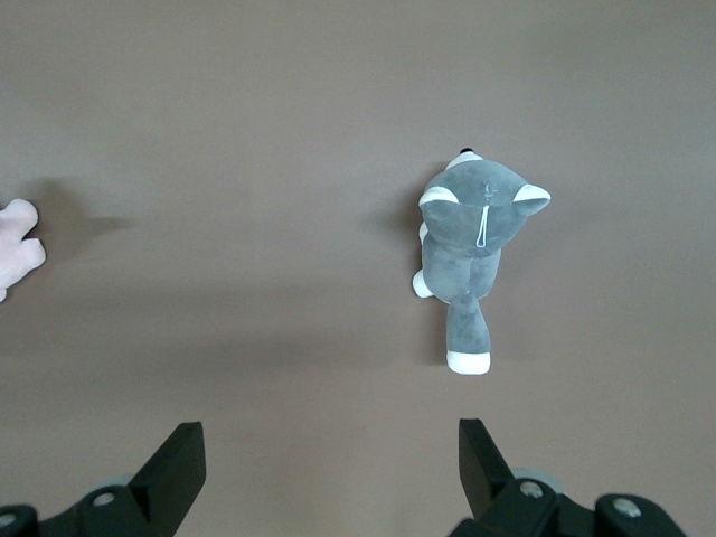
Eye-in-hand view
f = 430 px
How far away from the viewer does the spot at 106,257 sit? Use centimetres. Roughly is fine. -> Close to 61 centimetres.
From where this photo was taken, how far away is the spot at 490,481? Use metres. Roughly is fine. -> 0.11 metres from the camera.
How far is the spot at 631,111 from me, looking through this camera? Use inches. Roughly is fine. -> It's roughly 24 inches from the lens.
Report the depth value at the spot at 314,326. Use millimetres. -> 627 millimetres.
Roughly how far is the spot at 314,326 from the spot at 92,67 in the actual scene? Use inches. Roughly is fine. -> That's roughly 18 inches.
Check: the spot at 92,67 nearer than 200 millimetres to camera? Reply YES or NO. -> NO
